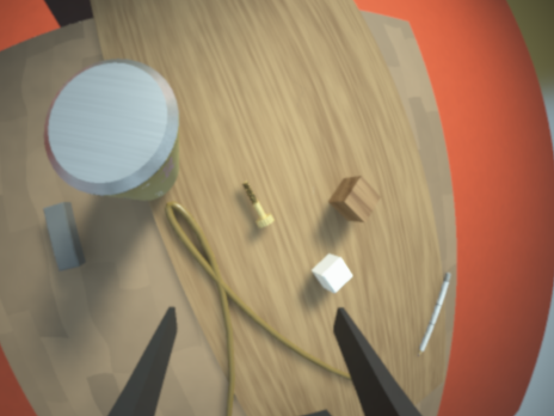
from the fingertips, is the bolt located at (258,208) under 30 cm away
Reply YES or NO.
YES

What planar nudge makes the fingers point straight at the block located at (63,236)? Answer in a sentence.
Pointing the fingers straight at the block located at (63,236) calls for a shift of 14.6 cm left and 2.4 cm up.

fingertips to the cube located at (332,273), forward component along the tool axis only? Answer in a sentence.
The cube located at (332,273) lies ahead of the gripper tips, along the gripper axis, by 8.9 cm.

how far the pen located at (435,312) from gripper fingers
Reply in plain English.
Straight-line range from the fingertips to the pen located at (435,312): 29.3 cm.

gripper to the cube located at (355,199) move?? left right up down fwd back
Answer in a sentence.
I can touch the cube located at (355,199) with my fingertips by moving 8.8 cm right, 4.3 cm up and 10.2 cm forward.

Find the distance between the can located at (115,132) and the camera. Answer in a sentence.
The can located at (115,132) has a depth from the camera of 8.7 cm.

